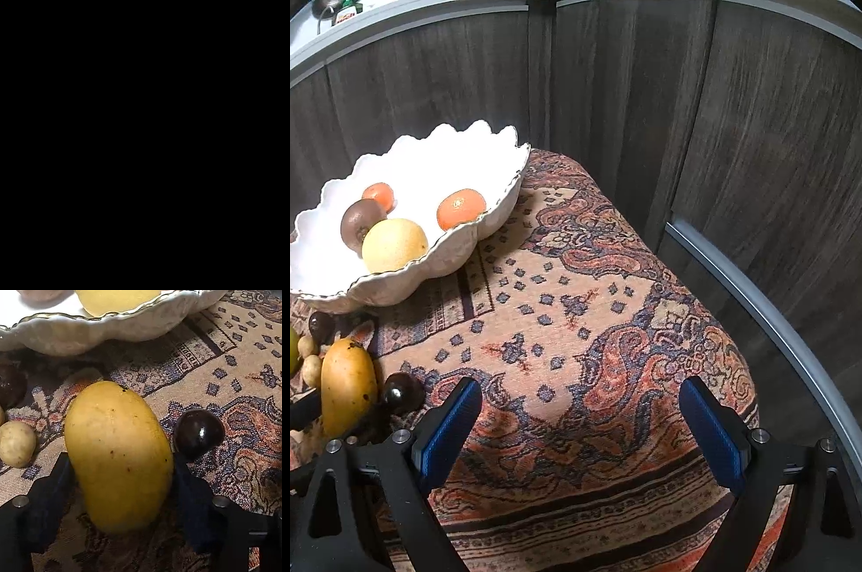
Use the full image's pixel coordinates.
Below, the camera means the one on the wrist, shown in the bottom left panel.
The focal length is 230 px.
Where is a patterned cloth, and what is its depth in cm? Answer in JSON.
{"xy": [253, 355], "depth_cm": 16.1}
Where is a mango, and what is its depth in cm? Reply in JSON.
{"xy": [119, 456], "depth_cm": 9.5}
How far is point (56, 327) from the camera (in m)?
0.097
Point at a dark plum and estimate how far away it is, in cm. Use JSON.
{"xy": [7, 385], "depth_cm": 13.7}
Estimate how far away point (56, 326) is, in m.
0.095
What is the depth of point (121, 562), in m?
0.096
